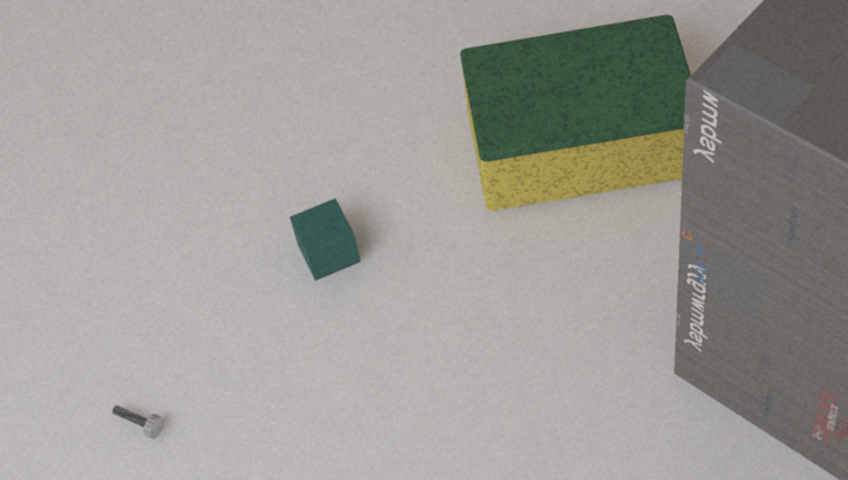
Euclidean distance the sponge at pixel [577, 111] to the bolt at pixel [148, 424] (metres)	0.214
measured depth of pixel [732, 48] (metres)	0.486
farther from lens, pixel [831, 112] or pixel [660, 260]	pixel [660, 260]
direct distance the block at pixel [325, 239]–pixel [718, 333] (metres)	0.169
